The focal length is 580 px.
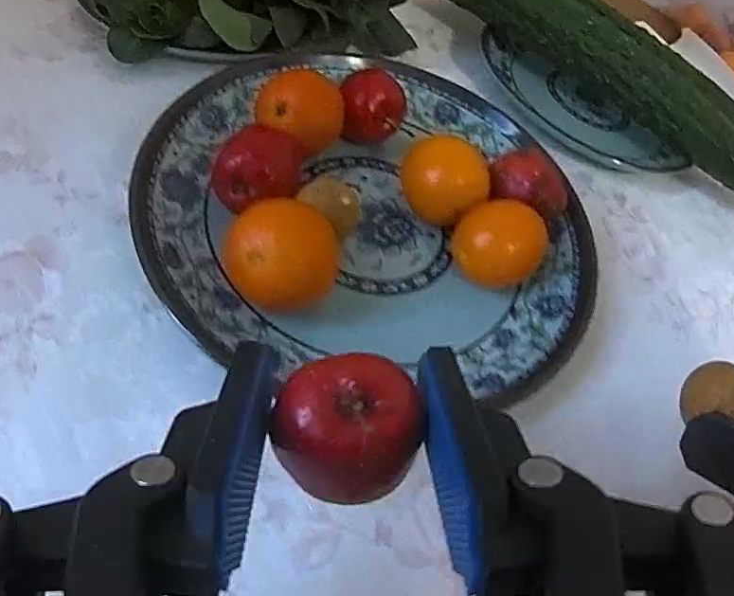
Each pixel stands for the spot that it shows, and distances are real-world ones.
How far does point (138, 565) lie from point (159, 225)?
14.0cm

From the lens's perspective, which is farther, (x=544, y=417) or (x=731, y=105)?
(x=731, y=105)

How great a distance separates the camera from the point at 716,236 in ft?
0.910

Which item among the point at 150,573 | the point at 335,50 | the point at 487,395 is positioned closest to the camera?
the point at 150,573

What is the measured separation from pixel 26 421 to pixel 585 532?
0.151 m

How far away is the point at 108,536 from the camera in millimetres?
66

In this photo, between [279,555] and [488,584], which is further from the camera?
[279,555]

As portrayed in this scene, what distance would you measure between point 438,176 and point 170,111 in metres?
0.105

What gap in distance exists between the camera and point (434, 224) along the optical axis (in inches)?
8.55

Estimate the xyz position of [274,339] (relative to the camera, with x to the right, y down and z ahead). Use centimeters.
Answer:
(-2.9, 1.3, 17.8)

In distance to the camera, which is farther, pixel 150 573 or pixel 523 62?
pixel 523 62

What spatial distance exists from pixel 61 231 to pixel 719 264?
304 millimetres

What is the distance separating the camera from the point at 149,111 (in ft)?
0.748

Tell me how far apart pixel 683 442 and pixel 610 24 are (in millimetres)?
257

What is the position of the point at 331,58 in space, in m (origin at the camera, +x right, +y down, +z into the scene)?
(-0.016, -0.109, 0.250)

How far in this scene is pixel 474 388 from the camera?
0.180 metres

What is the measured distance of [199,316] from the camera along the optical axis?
16.8cm

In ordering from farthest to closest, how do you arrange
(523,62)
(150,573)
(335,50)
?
(523,62) > (335,50) > (150,573)

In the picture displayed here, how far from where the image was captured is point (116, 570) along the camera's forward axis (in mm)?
61

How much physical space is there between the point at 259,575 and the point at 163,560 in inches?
3.42

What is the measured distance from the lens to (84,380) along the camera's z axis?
16.1cm

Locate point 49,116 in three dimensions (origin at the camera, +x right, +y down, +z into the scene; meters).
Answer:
(-0.137, -0.075, 0.214)

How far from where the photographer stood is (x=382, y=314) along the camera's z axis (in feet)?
0.647
